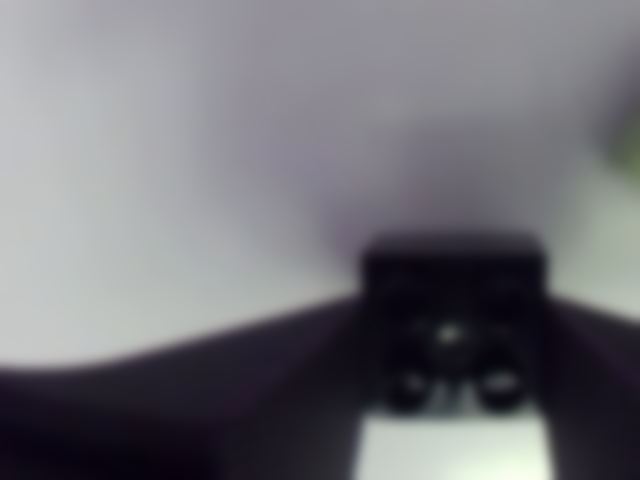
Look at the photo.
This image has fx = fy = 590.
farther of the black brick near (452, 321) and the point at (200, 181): The point at (200, 181).
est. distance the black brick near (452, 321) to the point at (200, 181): 6.7cm.
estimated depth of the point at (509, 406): 9.6cm.
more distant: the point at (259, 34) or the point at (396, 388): The point at (259, 34).
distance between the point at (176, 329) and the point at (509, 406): 8.1cm.
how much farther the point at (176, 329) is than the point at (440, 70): 2.5cm.
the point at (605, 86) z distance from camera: 10.9cm.
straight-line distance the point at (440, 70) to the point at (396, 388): 6.4cm.
